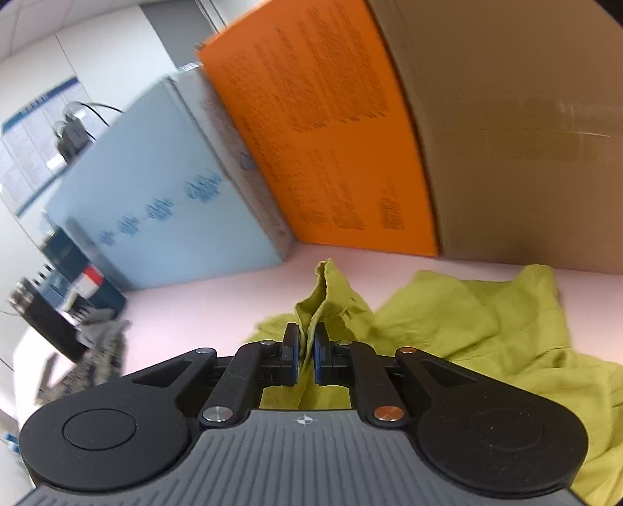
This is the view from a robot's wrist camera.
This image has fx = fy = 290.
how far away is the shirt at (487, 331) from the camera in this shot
The camera is 19cm from the shirt at (487, 331).

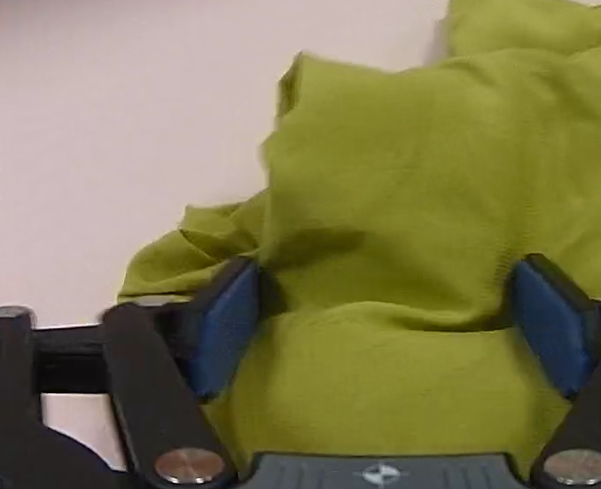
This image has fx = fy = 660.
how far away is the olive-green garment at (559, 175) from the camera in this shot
The camera is 15cm from the olive-green garment at (559, 175).

